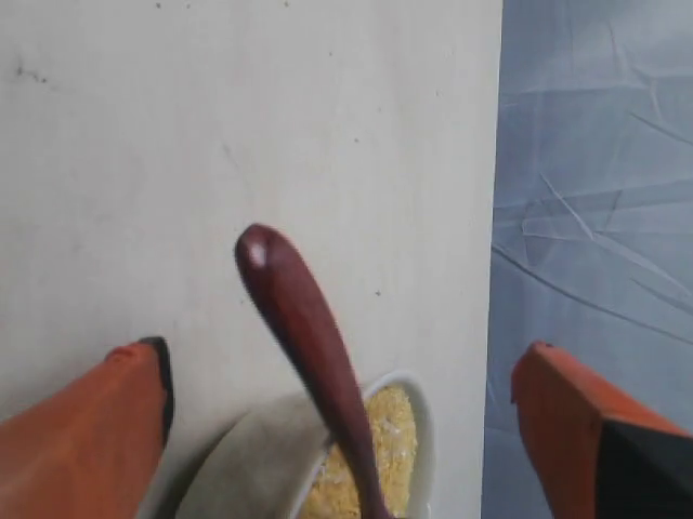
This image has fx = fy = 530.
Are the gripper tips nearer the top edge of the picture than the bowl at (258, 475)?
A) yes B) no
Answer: A)
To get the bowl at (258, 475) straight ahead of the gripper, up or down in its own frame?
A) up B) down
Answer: B)
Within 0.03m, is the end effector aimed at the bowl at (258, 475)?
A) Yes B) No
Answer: B)
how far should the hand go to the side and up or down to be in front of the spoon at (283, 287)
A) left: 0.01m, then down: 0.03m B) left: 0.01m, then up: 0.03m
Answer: B)
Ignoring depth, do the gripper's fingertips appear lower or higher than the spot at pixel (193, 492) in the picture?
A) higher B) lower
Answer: A)
